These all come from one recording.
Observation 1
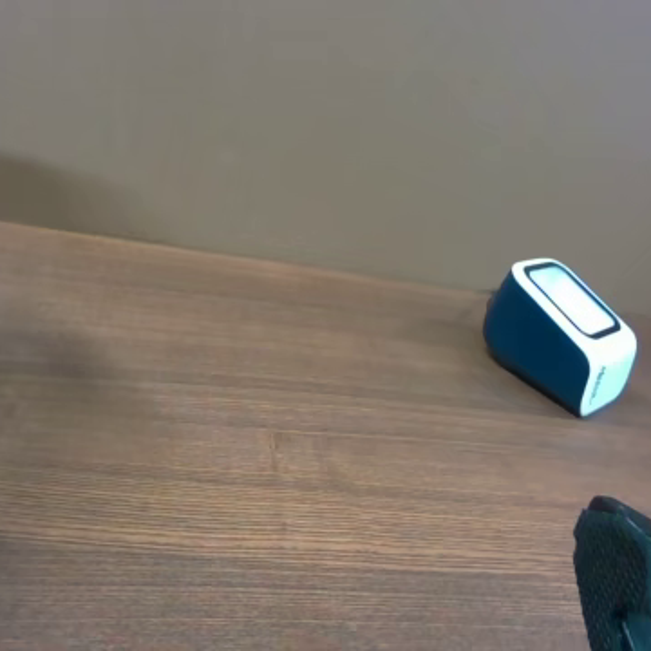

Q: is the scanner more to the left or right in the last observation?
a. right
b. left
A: a
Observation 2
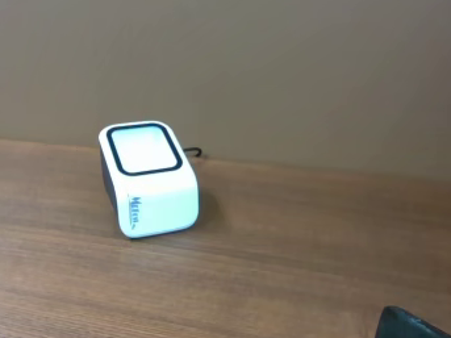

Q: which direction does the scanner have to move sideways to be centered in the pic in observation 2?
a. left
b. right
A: b
